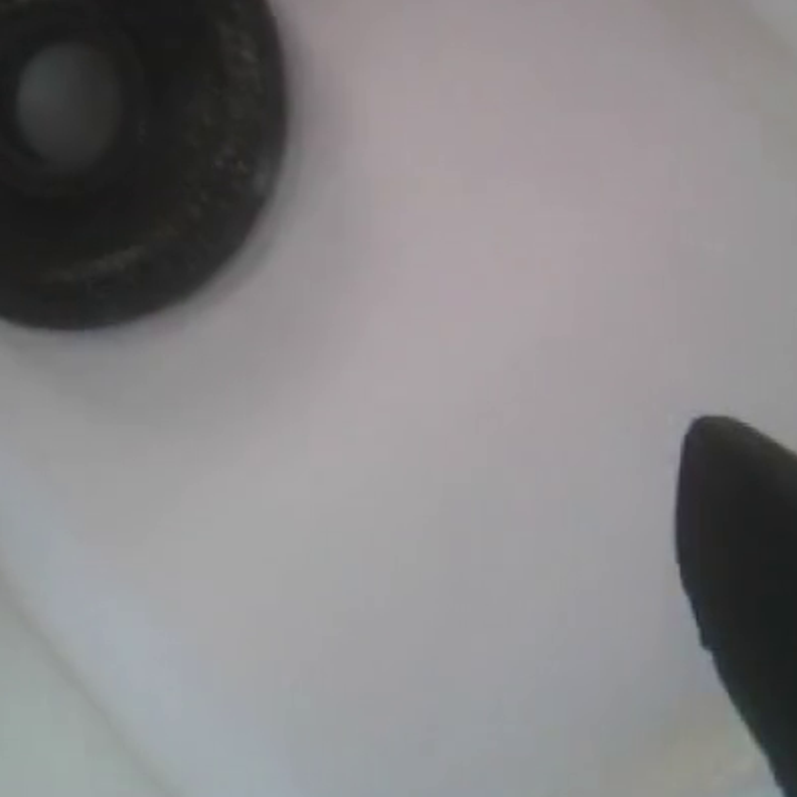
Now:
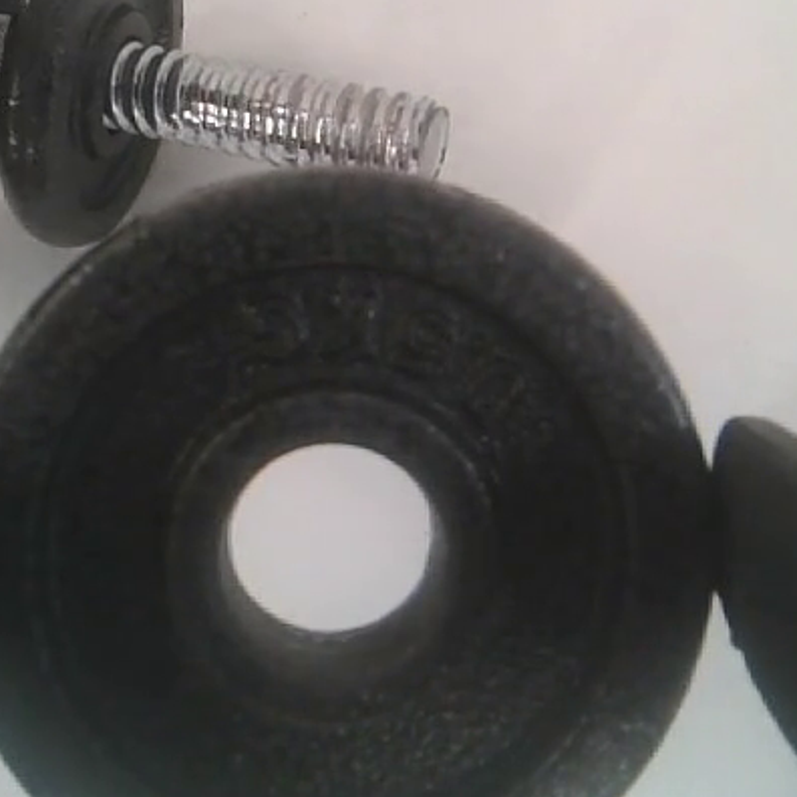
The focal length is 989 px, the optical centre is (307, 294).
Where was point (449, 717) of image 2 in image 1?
on the gripper
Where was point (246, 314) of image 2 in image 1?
moved
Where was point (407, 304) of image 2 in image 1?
moved
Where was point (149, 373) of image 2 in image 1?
moved
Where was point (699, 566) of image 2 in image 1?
moved
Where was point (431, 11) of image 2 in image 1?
out of view
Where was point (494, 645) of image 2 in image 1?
moved
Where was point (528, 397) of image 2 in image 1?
moved
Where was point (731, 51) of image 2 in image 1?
out of view
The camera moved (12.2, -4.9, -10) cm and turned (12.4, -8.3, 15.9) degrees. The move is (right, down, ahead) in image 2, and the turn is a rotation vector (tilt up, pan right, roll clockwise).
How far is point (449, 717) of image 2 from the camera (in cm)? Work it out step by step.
Same point in image 1: it moves with the camera, so can't triangulate
Estimated depth ≈ 7.1 cm
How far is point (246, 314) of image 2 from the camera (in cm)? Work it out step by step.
Same point in image 1: it moved, so can't triangulate
Estimated depth ≈ 9.6 cm
